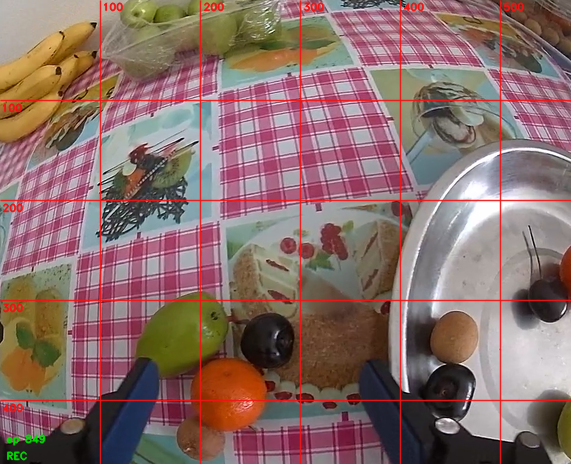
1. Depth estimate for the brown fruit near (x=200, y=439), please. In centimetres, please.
12.7
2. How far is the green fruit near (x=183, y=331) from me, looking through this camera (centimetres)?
14.2
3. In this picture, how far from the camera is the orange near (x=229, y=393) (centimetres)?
12.8
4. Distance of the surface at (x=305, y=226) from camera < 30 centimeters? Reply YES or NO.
YES.
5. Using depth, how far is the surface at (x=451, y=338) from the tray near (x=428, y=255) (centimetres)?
4.3
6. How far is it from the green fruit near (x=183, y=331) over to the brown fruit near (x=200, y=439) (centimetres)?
5.6
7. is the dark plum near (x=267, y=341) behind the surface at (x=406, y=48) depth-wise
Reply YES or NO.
NO.
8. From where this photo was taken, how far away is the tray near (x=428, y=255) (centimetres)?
14.8
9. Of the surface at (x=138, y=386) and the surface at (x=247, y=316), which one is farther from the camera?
surface at (x=247, y=316)
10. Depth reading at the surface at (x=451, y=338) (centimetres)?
13.1
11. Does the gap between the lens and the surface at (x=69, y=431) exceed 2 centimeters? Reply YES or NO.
YES.
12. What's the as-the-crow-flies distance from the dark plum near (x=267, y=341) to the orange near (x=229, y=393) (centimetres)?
3.1
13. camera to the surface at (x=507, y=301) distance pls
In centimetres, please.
15.1
